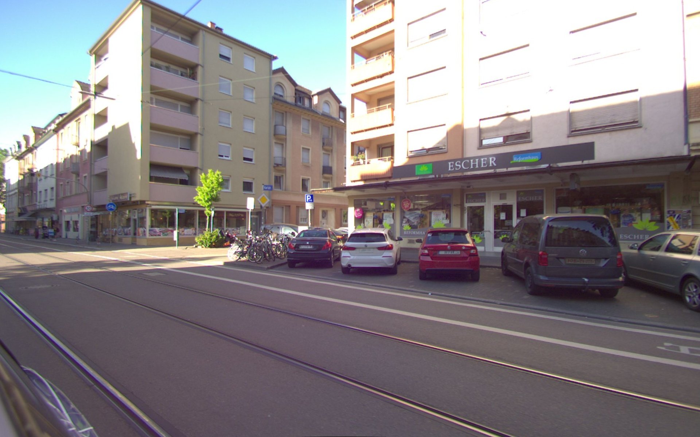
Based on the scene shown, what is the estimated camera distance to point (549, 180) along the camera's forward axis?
591 inches

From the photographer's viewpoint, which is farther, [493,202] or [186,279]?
[493,202]

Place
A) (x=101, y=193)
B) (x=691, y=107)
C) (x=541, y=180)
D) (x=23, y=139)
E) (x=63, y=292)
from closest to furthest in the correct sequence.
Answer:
(x=63, y=292) → (x=691, y=107) → (x=541, y=180) → (x=101, y=193) → (x=23, y=139)

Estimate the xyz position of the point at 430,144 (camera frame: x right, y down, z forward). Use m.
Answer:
(4.37, -3.58, 18.42)

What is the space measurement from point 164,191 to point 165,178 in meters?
2.02

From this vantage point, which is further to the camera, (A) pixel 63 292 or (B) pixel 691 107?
(B) pixel 691 107

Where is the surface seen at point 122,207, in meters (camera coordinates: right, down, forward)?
(-18.63, -0.79, 30.53)

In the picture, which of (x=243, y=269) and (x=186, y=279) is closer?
(x=186, y=279)

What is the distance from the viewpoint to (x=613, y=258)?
733 centimetres

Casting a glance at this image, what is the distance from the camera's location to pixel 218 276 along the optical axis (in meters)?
11.3

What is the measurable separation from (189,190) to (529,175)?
24666 millimetres

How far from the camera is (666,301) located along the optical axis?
7351 millimetres

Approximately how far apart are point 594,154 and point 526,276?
650 cm

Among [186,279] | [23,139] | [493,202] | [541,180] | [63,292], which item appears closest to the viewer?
[63,292]

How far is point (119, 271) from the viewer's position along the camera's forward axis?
40.5ft

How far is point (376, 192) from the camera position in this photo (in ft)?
66.9

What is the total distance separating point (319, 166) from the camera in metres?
41.2

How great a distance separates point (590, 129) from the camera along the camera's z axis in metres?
14.3

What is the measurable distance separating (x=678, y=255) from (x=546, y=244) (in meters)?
2.43

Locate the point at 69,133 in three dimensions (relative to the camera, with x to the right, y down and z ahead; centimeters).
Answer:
(-3292, -973, 4360)

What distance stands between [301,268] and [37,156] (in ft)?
206

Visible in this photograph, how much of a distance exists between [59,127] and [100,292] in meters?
47.9

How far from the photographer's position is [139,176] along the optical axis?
1036 inches
